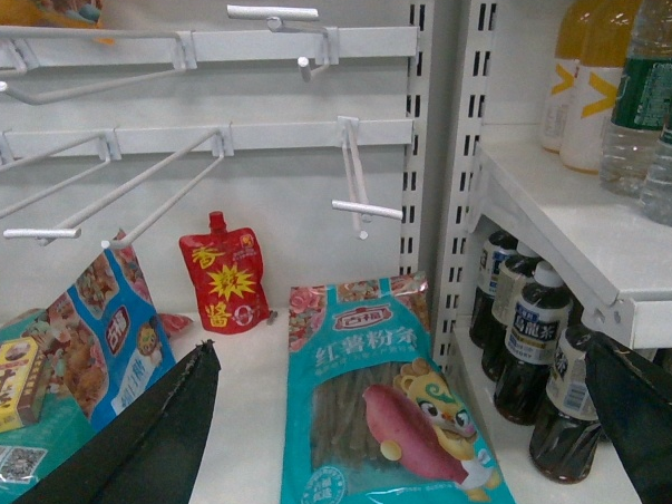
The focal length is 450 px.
how far ahead along the gripper direction is the teal snack bag at (382, 407)
1) 1598 millimeters 2) 440 millimeters 3) 839 millimeters 4) 231 millimeters
4
